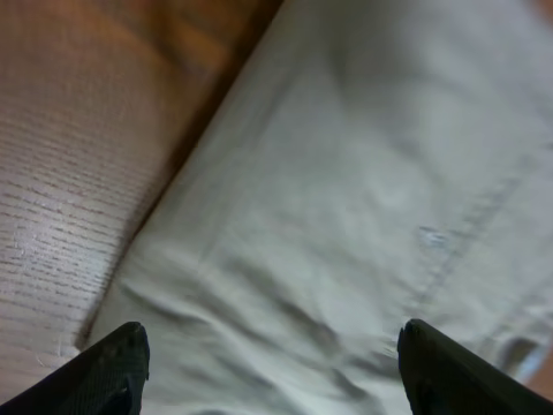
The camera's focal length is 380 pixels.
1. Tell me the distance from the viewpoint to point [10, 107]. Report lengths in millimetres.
156
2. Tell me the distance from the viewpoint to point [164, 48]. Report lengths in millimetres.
166
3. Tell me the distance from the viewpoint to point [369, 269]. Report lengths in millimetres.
233
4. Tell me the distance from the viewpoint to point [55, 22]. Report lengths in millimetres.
152
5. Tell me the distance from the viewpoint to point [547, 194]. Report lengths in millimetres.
259
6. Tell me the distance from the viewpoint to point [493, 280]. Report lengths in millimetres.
268
